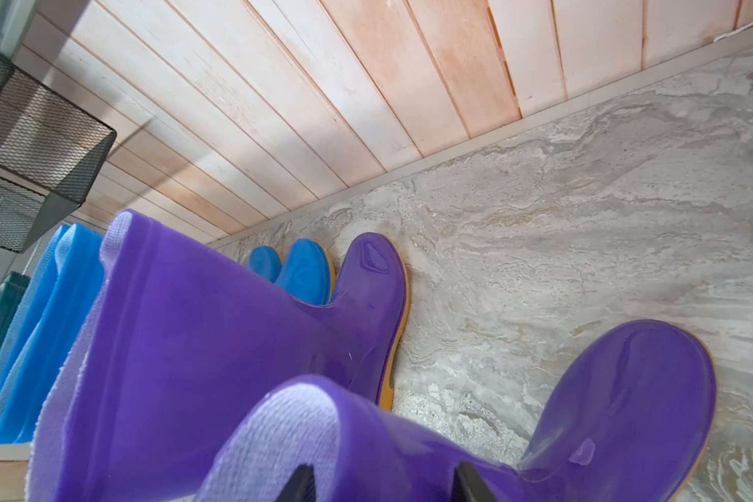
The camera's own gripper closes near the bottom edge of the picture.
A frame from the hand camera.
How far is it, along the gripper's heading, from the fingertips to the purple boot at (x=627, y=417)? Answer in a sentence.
Counting only the direction the gripper points, the purple boot at (x=627, y=417) is ahead of the jaw tips by 3.9 in.

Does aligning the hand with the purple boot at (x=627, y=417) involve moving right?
yes

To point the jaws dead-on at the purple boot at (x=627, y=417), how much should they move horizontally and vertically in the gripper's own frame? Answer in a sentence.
In gripper coordinates, pointing the fingers straight at the purple boot at (x=627, y=417) calls for a shift of 6.0 in to the right and 3.0 in down.

